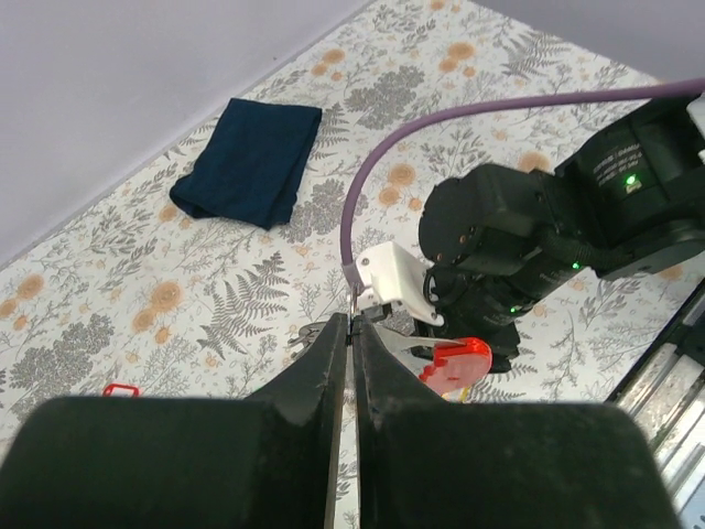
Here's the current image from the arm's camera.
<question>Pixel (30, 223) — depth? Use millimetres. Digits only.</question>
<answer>645</answer>
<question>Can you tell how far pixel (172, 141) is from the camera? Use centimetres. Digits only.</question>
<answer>71.4</answer>
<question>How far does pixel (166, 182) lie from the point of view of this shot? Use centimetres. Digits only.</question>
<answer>67.1</answer>
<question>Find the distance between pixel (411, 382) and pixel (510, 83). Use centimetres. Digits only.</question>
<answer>70.1</answer>
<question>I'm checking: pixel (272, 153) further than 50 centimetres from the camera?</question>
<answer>Yes</answer>
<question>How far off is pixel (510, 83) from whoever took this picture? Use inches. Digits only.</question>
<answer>26.3</answer>
